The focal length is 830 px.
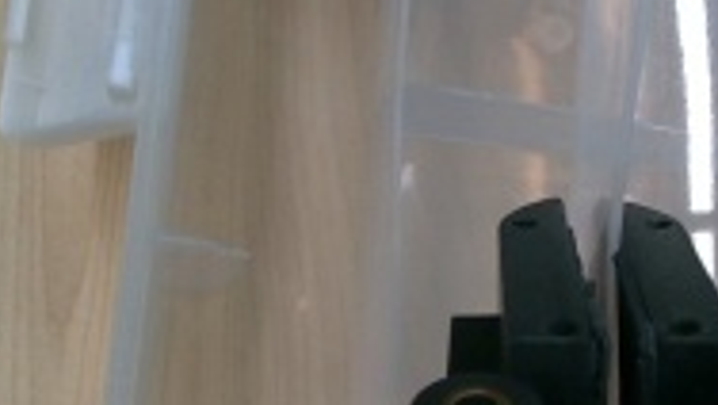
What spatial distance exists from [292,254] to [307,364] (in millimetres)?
36

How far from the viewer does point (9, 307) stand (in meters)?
0.26

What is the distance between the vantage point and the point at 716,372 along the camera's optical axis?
2.94 inches

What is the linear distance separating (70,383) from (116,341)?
0.321 ft

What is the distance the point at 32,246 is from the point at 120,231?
24mm

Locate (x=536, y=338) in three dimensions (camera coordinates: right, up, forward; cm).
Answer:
(1.7, -1.3, 7.9)

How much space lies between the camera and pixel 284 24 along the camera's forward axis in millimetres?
288

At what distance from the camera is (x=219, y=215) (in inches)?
10.78

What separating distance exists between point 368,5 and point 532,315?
22.7cm

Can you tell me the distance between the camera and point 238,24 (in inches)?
11.24

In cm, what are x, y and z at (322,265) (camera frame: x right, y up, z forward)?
(-1.1, -2.1, 27.7)

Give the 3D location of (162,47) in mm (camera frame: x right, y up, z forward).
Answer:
(-40, 32, 183)

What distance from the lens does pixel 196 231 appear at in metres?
0.27

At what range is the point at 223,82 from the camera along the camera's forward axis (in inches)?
11.07

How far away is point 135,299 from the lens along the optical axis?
173 millimetres

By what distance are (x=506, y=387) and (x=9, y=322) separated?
0.705 ft

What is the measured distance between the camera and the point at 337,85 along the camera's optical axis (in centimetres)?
28.9
